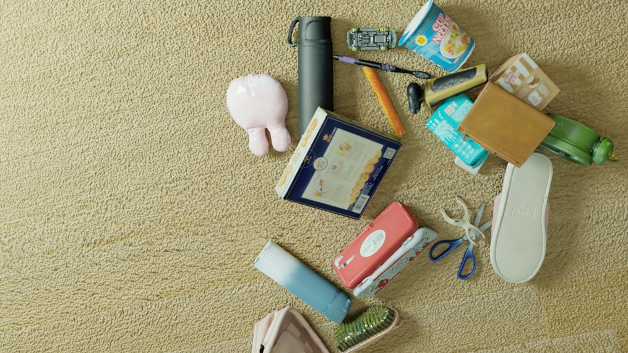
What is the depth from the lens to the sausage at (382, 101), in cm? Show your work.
Edge pixels: (367, 67), (403, 138)
True span parallel to the image plane: about 15.0 cm
Apparent span = sqrt((403 - 367)^2 + (138 - 67)^2) = 80 px
Focal length: about 570 px
Depth = focal length * true span / apparent span = 570 * 15.0 / 80 = 106.9 cm
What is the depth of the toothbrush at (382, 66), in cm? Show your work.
Edge pixels: (333, 56), (431, 76)
True span parallel to the image plane: about 18.4 cm
Apparent span = sqrt((431 - 333)^2 + (76 - 56)^2) = 100 px
Depth = focal length * true span / apparent span = 570 * 18.4 / 100 = 104.9 cm
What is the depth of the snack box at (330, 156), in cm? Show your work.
Edge pixels: (357, 123), (314, 208)
True span parallel to the image plane: about 17.7 cm
Apparent span = sqrt((357 - 314)^2 + (208 - 123)^2) = 95 px
Depth = focal length * true span / apparent span = 570 * 17.7 / 95 = 106.2 cm
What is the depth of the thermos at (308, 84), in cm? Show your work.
Edge pixels: (294, 19), (300, 137)
True span parallel to the image plane: about 22.4 cm
Apparent span = sqrt((300 - 294)^2 + (137 - 19)^2) = 118 px
Depth = focal length * true span / apparent span = 570 * 22.4 / 118 = 108.2 cm
